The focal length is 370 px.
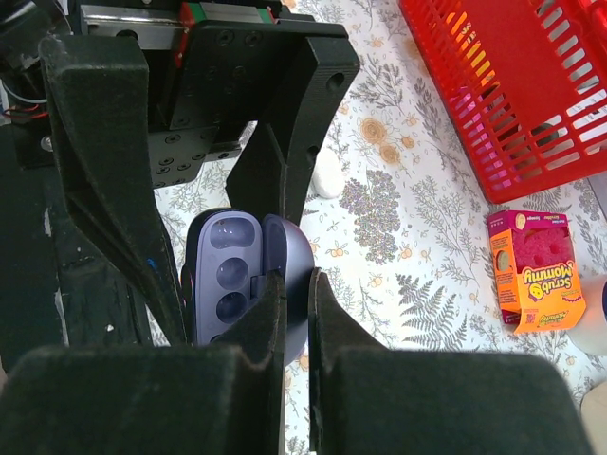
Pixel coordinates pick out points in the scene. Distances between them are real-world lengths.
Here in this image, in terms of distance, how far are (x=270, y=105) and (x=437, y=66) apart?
1.660 ft

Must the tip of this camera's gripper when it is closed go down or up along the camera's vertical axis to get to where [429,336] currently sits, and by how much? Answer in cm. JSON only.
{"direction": "down", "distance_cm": 11.4}

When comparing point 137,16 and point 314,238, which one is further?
point 314,238

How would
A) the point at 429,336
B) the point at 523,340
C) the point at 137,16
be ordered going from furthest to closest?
the point at 523,340
the point at 429,336
the point at 137,16

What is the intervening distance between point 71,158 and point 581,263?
67.6cm

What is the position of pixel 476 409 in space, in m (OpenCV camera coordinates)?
(0.014, 0.015, 0.030)

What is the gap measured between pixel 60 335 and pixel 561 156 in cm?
56.7

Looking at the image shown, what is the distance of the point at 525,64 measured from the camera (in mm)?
423

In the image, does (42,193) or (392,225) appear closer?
(42,193)

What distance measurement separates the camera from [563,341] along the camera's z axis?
0.519 metres

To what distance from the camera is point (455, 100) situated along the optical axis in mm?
548

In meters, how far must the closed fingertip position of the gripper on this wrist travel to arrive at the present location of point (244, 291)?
0.023

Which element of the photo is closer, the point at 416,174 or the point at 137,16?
the point at 137,16

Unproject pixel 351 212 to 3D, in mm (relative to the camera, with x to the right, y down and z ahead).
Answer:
(62, -25, 486)

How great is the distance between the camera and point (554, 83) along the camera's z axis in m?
0.397

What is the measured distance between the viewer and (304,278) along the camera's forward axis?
5.51 inches

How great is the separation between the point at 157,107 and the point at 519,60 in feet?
1.469

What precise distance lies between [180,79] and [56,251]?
349 millimetres

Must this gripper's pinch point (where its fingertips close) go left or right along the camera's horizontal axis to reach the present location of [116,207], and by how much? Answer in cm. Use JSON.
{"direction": "left", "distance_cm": 5.8}

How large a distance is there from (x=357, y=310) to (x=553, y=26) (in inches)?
14.59

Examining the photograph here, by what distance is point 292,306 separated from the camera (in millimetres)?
104

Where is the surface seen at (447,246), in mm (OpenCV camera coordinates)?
(197, 21, 510)

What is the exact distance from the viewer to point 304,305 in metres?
0.137

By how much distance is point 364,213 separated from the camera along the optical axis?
0.490 m

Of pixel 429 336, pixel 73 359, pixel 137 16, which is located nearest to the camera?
pixel 73 359

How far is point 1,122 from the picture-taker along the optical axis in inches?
15.87

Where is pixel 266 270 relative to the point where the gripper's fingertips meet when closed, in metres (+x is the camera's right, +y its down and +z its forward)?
(-0.014, -0.003, 0.005)
